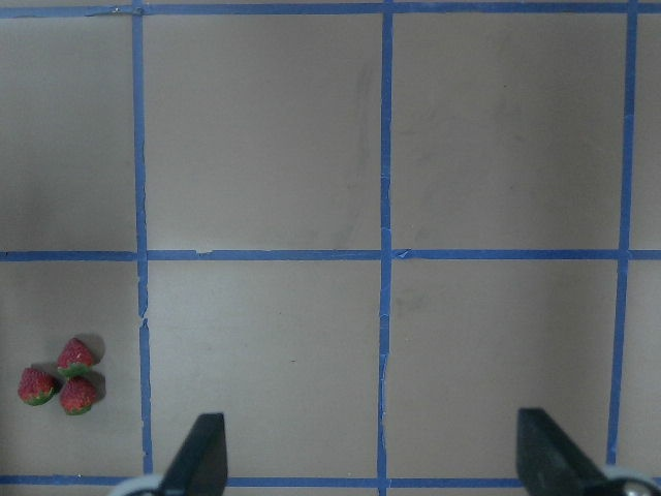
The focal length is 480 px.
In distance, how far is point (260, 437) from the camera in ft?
1.609

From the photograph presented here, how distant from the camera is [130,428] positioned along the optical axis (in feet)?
1.609

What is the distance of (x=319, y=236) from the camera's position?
1.556 feet

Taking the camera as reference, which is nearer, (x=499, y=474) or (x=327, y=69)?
(x=327, y=69)

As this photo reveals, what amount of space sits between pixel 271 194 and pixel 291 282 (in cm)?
8.9

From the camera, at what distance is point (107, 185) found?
0.472 metres

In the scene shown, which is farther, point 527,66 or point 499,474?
point 499,474

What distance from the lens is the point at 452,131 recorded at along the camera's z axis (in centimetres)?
46.6

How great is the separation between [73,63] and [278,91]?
201 millimetres

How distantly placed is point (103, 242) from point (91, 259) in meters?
0.022

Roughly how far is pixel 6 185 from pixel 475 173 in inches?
18.22

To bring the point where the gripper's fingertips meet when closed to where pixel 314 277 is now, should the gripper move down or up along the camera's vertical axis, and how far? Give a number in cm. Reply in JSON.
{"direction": "up", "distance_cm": 3.0}

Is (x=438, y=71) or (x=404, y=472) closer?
(x=438, y=71)

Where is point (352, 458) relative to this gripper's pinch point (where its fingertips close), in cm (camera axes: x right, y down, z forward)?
(0.9, 15.6, 33.1)

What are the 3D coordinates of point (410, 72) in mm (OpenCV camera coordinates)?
(76, -171, 461)

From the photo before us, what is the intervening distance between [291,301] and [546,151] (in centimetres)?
29.0

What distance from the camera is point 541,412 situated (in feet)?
0.463

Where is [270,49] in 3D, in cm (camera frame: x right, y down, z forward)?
(-5.9, -19.3, 46.1)

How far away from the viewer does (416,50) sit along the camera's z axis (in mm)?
460

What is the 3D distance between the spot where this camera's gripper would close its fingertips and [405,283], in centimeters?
32.4

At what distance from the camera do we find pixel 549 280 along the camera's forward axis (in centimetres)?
47.6

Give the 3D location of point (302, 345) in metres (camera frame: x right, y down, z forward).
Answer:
(-0.030, 0.097, 0.483)

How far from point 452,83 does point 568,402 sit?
340 mm

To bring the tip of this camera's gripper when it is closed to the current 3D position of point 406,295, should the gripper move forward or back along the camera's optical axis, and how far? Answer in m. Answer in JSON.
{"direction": "forward", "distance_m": 0.318}

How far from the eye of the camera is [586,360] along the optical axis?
1.582 feet
